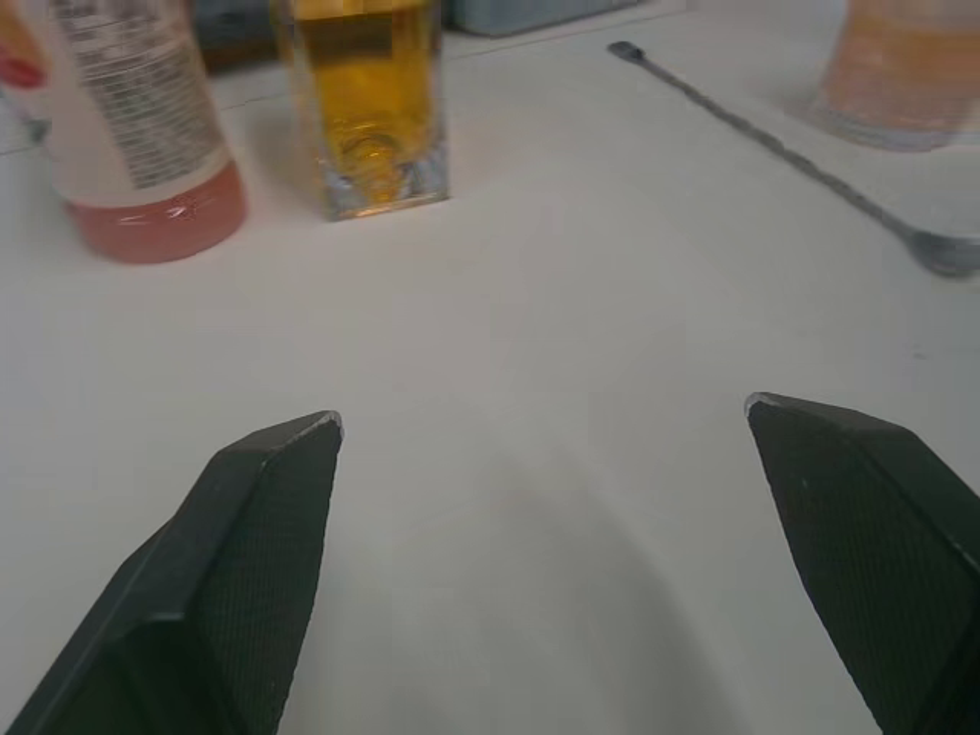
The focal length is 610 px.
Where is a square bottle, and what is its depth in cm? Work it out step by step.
Pixel: (369, 109)
Opposite edges: (299, 111), (438, 102)
Size in pixels = sqrt((438 - 299)^2 + (111 - 102)^2) = 139 px
Physical size: about 5.1 cm
Distance = focal length * physical size / size in pixels = 610 * 5.1 / 139 = 22.4 cm
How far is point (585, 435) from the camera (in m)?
0.166
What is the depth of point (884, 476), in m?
0.068
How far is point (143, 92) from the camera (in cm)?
18.4
